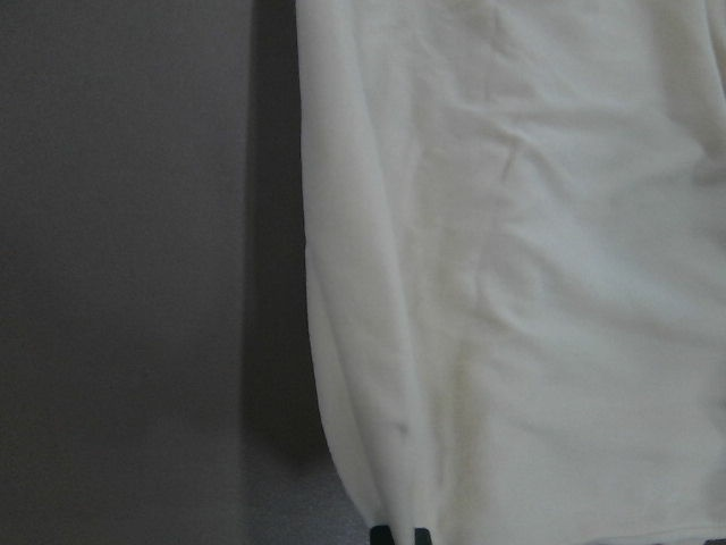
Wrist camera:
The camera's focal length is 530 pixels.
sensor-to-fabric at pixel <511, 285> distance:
19.7 cm.
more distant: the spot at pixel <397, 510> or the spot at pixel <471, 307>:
The spot at pixel <471, 307>.
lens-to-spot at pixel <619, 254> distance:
21.7 cm.
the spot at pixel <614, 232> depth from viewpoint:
21.6 cm.
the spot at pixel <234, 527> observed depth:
16.9 cm.
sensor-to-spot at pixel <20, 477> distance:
14.8 cm.
